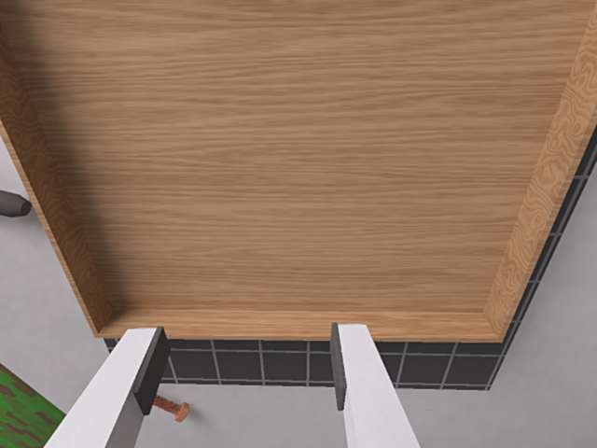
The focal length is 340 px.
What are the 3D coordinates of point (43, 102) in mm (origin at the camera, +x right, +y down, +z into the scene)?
(-145, -69, 197)

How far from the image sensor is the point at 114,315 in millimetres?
275

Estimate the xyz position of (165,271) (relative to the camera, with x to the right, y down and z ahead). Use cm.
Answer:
(-10.0, 3.5, 25.9)

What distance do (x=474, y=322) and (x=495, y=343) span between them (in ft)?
0.176

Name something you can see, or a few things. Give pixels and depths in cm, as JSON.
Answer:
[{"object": "tray", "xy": [298, 158], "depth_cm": 21.0}, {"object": "bolt", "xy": [173, 408], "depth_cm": 34.3}]

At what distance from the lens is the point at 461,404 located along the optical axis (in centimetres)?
34.4

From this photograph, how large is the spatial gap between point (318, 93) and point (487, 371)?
0.290 m

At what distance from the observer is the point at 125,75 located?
0.616 feet

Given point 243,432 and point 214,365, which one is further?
point 243,432

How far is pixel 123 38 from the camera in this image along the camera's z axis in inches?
7.04

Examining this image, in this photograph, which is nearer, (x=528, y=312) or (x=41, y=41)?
(x=41, y=41)

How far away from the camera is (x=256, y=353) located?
309 millimetres

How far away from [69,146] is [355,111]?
17.3cm

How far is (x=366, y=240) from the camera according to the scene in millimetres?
240

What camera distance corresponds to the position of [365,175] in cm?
21.5

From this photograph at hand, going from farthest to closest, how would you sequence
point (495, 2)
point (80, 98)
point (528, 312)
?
1. point (528, 312)
2. point (80, 98)
3. point (495, 2)

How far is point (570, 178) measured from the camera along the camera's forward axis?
185 mm
